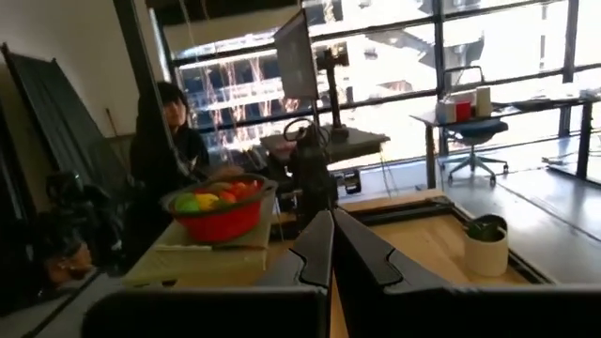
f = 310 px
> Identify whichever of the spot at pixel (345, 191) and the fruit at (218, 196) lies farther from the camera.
the spot at pixel (345, 191)
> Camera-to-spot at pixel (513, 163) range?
around 339 cm
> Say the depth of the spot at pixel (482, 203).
around 273 cm
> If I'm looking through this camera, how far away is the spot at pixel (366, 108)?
around 392 cm
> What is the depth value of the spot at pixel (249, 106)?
around 381 cm
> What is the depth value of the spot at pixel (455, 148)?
around 380 cm
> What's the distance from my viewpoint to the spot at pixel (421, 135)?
around 396 cm
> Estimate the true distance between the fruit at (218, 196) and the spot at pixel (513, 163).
around 376 cm
